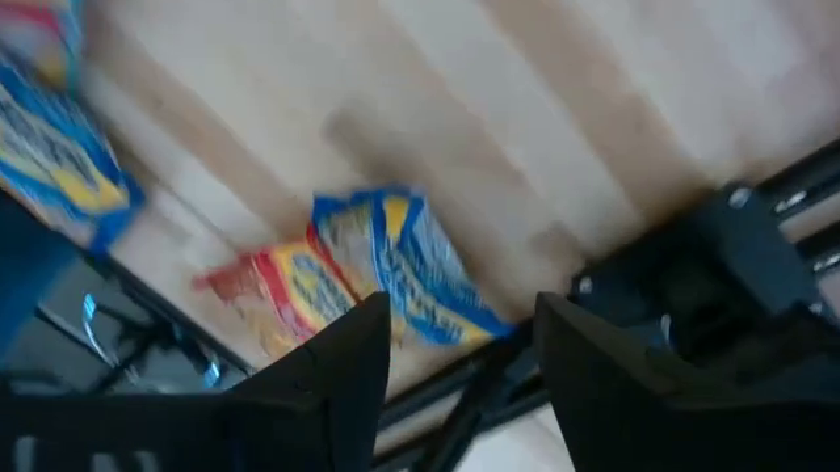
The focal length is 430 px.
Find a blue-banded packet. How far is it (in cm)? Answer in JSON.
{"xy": [377, 228], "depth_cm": 27.2}
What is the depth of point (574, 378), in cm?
8.2
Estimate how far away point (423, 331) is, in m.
0.290
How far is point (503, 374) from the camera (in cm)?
32.8
